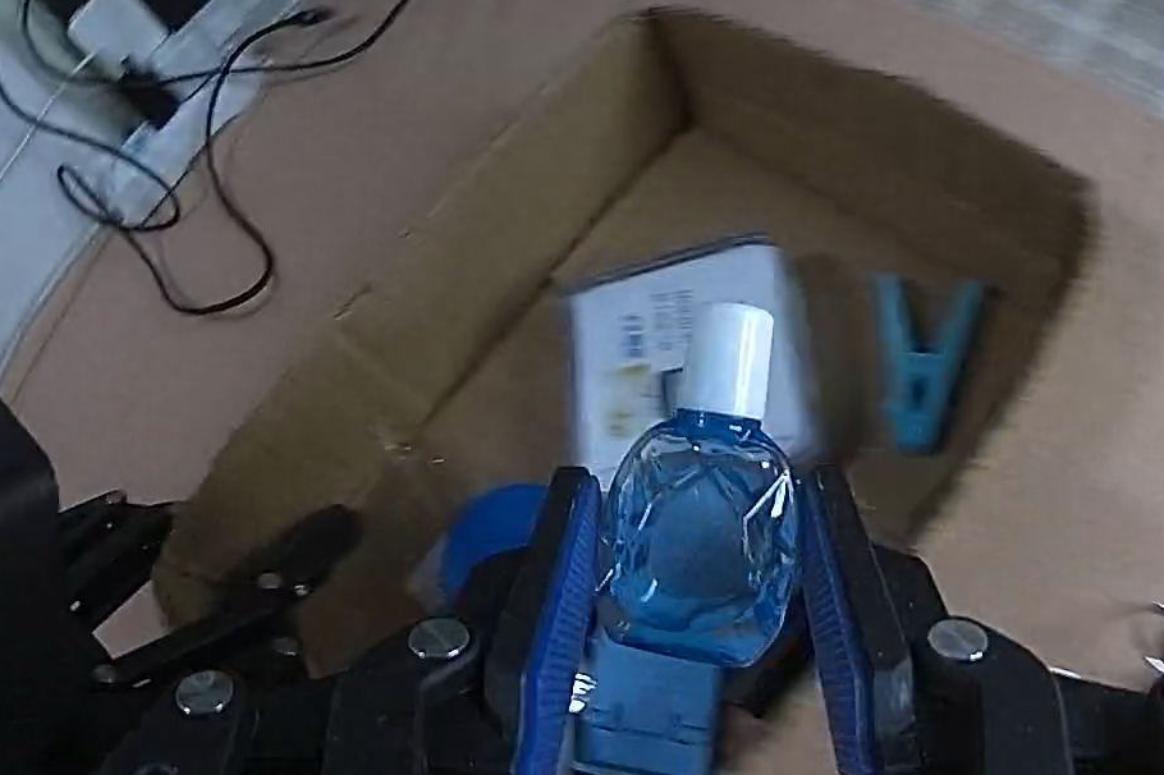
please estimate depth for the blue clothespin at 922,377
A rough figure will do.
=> about 8 inches
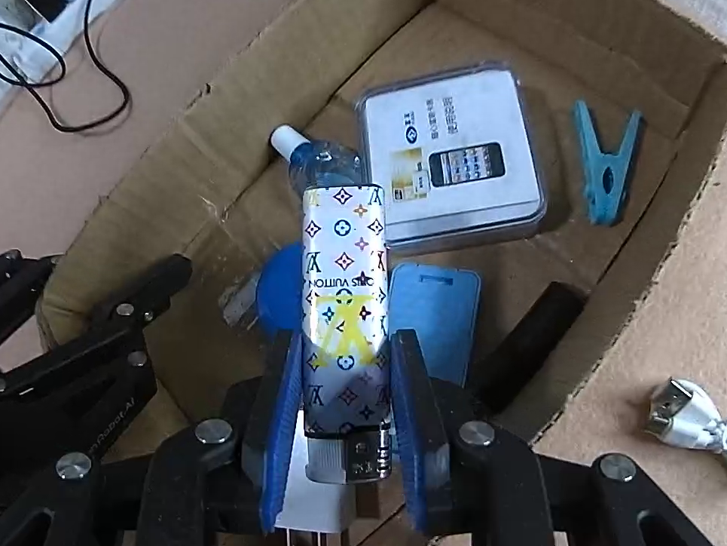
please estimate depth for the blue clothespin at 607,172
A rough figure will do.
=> about 7 inches
